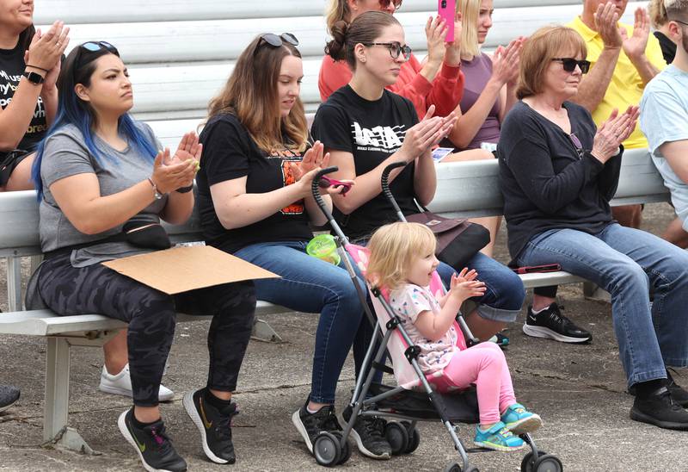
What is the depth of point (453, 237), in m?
9.62
